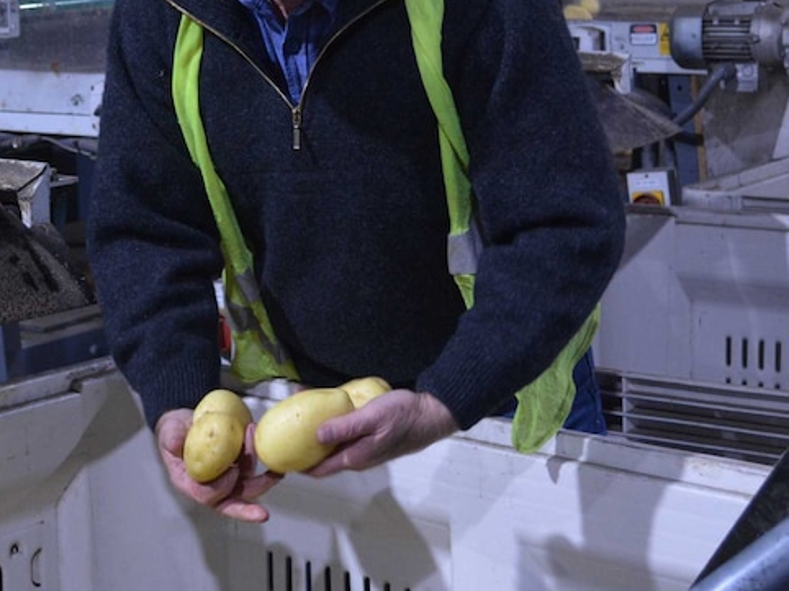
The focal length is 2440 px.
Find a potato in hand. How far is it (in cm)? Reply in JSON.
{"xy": [215, 434], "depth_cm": 223.2}
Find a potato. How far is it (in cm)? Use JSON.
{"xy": [298, 429], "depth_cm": 217.8}
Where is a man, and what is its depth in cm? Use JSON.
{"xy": [338, 128], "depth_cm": 229.9}
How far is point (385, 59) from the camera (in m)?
2.28
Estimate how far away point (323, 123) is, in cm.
230.2
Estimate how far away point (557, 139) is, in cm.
219.1
